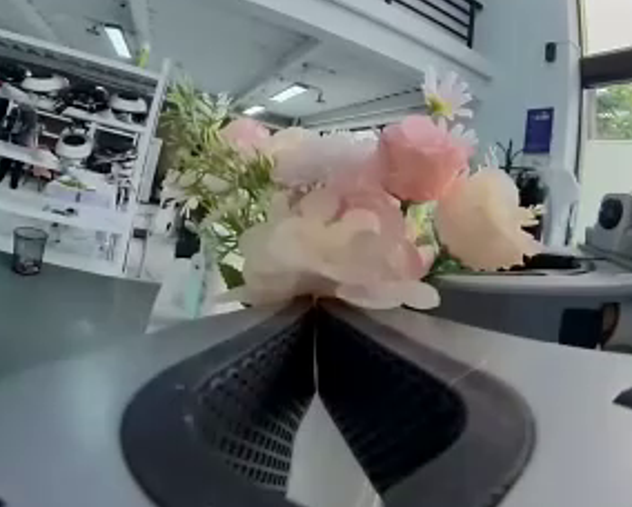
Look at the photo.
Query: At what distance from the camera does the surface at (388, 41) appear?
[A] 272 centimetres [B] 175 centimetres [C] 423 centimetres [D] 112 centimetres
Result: A
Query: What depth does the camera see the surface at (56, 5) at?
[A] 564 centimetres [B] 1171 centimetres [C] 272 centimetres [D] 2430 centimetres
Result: C
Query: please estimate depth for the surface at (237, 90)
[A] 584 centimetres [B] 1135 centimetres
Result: A
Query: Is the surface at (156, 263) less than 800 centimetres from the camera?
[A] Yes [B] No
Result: A
